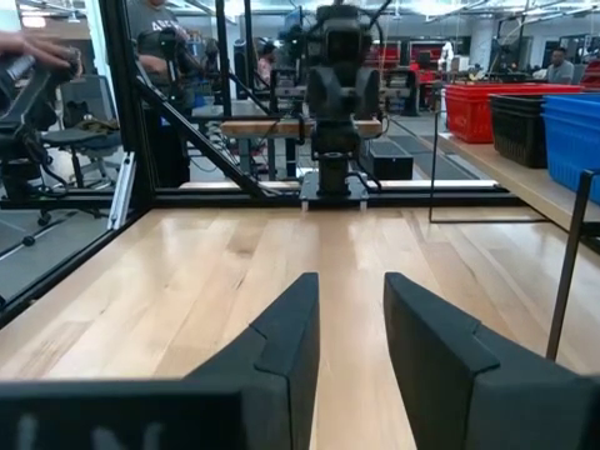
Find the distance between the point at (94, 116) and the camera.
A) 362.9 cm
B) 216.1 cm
A
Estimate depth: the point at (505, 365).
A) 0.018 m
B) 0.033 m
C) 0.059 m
C
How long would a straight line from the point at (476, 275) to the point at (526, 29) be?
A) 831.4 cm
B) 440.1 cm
B
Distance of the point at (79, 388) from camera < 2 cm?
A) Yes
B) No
B
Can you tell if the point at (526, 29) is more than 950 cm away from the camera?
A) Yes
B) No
B
